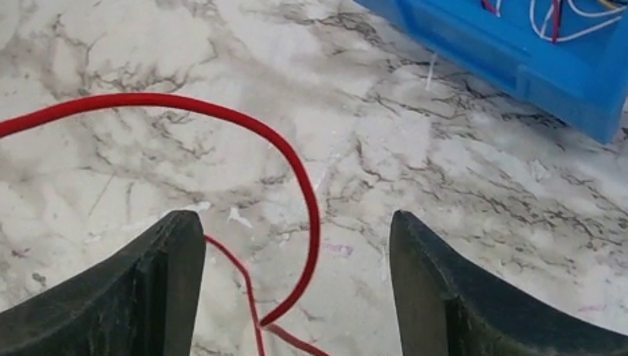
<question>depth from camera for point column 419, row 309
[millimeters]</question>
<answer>103 mm</answer>
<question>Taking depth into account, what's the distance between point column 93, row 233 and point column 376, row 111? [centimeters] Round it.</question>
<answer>19 cm</answer>
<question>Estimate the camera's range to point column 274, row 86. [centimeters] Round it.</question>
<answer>35 cm</answer>
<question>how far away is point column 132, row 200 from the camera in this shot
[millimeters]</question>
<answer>356 mm</answer>
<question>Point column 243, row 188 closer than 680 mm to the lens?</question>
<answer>Yes</answer>
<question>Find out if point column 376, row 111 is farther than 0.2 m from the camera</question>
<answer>Yes</answer>
